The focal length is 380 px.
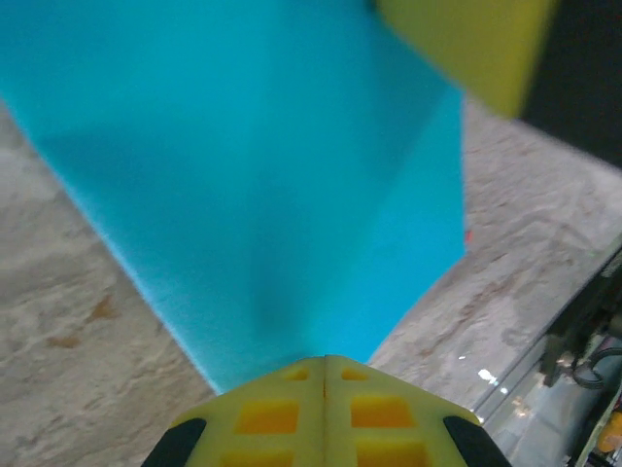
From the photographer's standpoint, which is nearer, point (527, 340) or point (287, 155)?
point (287, 155)

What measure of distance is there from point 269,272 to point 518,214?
0.413 feet

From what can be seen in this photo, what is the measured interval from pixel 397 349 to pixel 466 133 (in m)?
0.078

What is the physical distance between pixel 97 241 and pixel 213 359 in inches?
1.50

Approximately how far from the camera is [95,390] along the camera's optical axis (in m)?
0.072

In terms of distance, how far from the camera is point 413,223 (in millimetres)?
117

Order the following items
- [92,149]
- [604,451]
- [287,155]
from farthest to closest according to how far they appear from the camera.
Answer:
[604,451] > [287,155] > [92,149]

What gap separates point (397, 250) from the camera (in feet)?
0.383

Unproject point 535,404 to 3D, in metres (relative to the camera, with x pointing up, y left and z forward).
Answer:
(-0.148, -0.192, 0.328)

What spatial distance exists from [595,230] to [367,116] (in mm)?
240

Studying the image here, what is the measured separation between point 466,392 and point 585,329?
159mm

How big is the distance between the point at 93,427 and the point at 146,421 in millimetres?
11

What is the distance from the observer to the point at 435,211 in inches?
4.83

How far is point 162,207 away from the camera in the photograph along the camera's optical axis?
6.7 centimetres

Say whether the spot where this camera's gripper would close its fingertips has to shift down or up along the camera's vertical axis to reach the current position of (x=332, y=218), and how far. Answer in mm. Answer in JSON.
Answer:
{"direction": "up", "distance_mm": 39}

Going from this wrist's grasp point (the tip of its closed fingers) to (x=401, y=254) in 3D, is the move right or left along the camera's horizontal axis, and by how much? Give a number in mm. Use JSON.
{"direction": "right", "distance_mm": 25}

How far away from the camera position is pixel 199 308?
7.9cm

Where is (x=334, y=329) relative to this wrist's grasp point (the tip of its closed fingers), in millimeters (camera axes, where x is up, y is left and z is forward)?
(7, -4, 18)

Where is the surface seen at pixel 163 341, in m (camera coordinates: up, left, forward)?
(-0.022, 0.031, 0.077)

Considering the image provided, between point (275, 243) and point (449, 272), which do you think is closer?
point (275, 243)

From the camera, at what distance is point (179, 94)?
2.44 inches

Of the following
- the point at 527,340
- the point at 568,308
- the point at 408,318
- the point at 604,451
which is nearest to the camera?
the point at 408,318

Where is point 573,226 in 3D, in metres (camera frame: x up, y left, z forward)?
(0.005, -0.151, 0.220)

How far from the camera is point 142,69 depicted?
5.8cm

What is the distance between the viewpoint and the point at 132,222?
0.064 metres

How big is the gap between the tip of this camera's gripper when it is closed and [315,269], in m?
0.027

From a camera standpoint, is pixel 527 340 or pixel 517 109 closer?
pixel 517 109
